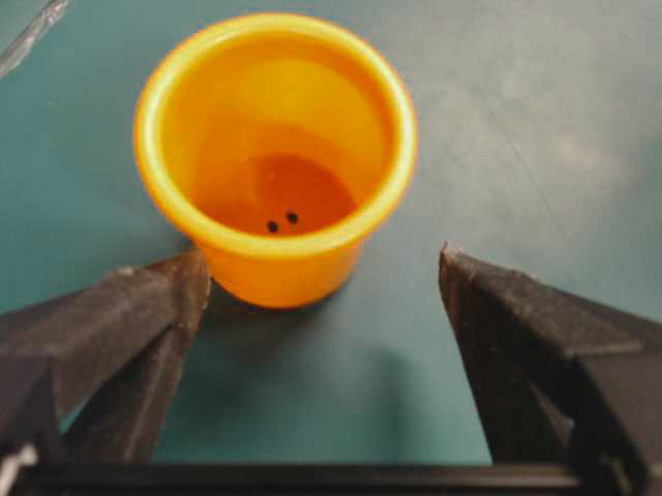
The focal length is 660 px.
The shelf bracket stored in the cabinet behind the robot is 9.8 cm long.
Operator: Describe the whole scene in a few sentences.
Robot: A yellow-orange cup with a rounded rim stands upright on a teal, slightly scuffed surface, with two small dark spots visible at the bottom inside. Two dark gripper fingers reach in from the lower left and lower right. Part of a shiny, pale item shows at the top left corner.
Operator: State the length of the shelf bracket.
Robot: 9.8 cm
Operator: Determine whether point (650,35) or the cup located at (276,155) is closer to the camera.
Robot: The cup located at (276,155)
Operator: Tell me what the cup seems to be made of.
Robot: It seems to be made of smooth plastic.
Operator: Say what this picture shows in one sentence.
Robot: A gripper's dark fingers are open near a yellow-orange cup on a teal surface.
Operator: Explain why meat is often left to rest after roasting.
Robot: Resting lets the juices settle so that less runs out when the meat is cut.
